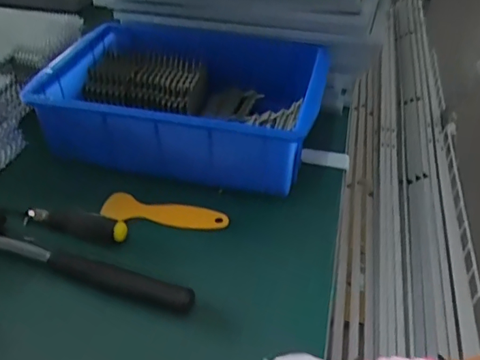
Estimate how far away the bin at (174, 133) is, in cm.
59.7
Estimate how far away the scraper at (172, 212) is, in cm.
49.7
